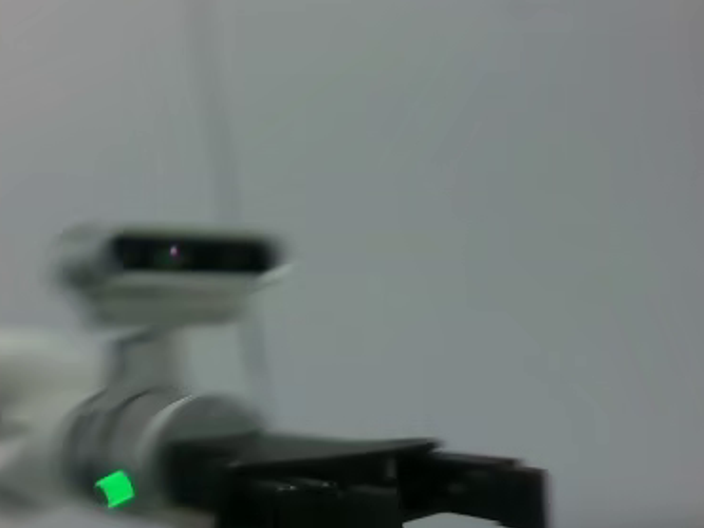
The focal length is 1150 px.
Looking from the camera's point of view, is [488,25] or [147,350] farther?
[488,25]

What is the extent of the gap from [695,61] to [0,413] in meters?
0.647

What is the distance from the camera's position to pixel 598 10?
37.16 inches

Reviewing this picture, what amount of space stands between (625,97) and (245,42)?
318mm

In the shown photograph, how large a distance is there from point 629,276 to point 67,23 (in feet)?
1.605

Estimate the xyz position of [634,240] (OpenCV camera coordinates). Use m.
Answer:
(0.237, -0.020, 0.957)

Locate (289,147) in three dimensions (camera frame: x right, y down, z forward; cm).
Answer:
(-4.8, -9.0, 88.6)

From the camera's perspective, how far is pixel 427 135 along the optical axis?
2.992 feet

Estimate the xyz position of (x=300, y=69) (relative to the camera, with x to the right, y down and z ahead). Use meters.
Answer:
(-0.039, -0.150, 0.886)

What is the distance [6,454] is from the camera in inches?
23.16

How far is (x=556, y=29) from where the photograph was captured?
0.936 metres

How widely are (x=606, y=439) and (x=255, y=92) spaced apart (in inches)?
16.03

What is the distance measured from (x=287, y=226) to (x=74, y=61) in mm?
197

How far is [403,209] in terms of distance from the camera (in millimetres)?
909

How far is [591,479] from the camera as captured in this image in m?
0.956

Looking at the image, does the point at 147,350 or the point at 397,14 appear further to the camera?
the point at 397,14

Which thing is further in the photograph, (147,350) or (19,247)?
(19,247)

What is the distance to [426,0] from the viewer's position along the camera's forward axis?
2.981 ft

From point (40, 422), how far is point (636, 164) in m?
0.568

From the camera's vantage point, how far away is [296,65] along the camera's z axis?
88.6 centimetres

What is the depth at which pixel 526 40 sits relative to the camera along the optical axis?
36.60 inches
